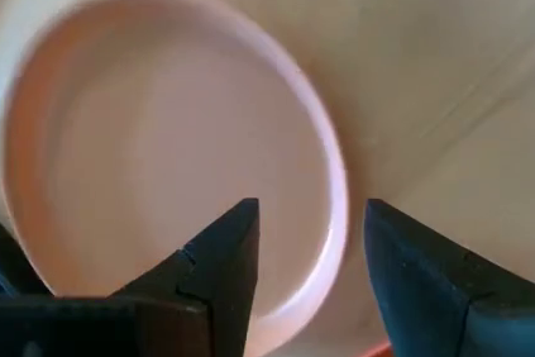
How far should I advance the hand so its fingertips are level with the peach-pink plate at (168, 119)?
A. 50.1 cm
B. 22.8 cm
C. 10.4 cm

C.

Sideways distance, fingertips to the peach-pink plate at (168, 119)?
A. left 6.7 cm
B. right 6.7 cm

A.

